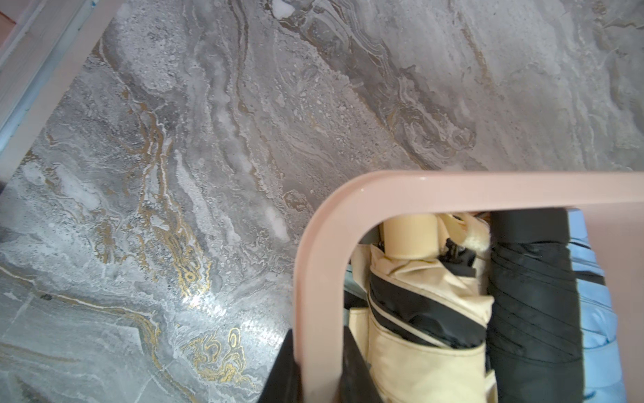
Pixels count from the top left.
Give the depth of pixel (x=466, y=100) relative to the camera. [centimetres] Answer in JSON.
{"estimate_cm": 24.2}
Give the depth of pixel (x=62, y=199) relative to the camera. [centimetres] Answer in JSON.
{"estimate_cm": 17.2}
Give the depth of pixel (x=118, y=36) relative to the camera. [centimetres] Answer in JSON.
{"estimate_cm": 17.9}
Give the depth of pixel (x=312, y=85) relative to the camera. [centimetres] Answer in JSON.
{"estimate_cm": 21.0}
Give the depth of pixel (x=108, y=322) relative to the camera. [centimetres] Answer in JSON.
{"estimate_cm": 17.9}
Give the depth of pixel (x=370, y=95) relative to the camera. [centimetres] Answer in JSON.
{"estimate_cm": 22.1}
